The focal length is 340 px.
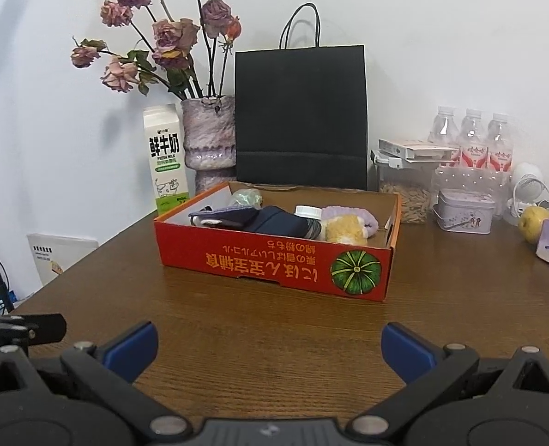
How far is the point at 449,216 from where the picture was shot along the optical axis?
1.853 feet

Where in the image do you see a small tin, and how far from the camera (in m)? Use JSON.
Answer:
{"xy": [466, 211], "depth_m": 0.553}

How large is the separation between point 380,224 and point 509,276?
9.39 inches

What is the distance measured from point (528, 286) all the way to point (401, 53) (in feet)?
1.637

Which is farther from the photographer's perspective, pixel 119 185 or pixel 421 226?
pixel 119 185

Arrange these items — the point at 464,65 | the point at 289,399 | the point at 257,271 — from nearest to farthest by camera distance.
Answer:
the point at 289,399
the point at 257,271
the point at 464,65

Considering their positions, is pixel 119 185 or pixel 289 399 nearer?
pixel 289 399

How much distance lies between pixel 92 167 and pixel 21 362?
0.989 metres

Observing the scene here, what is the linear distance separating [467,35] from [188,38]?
547mm

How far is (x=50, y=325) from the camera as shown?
16.6 cm

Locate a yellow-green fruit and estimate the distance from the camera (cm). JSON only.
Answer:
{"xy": [535, 223], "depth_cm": 47.7}

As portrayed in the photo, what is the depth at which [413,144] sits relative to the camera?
0.571 meters

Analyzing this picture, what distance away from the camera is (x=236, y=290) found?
1.393 ft

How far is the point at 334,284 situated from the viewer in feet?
1.303

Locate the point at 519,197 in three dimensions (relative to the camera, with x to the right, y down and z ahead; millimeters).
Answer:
(504, -60, 576)

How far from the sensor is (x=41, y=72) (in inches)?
32.96

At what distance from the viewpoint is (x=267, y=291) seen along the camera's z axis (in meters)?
0.421

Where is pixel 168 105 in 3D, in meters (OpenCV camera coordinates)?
(-0.217, -0.243, 0.656)

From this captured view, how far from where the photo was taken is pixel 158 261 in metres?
0.511
